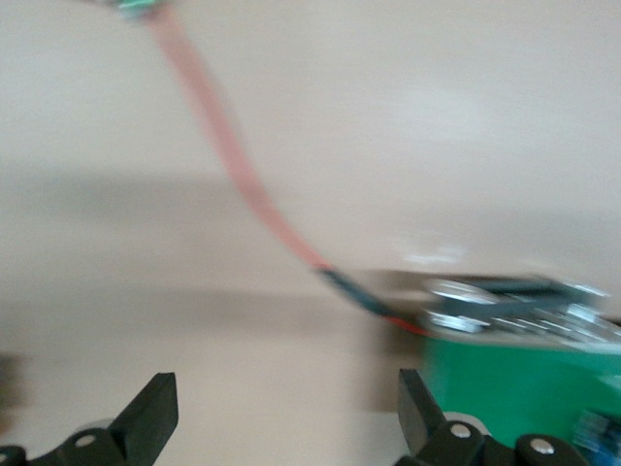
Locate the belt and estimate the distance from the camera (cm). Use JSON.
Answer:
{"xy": [524, 389], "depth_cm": 22.2}

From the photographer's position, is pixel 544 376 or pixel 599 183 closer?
pixel 544 376

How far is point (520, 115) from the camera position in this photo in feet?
0.824

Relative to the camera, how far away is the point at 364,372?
0.940 ft

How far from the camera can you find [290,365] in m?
0.280

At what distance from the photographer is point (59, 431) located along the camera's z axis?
0.911 feet

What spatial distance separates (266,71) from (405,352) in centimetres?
22.2

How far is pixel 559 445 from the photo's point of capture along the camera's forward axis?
0.095 m

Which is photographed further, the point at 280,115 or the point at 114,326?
the point at 114,326

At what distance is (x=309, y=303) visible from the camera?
270 millimetres

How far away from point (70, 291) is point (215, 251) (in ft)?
0.340

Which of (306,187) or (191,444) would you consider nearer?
(306,187)

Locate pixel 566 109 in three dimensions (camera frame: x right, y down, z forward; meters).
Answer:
(0.171, -0.087, 0.253)

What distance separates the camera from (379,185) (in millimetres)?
255

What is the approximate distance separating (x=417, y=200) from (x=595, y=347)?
0.136m

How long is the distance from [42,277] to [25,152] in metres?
0.082

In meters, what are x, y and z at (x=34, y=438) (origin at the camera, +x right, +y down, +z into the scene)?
(-0.207, 0.149, 0.277)

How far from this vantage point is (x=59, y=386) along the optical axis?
0.270 meters
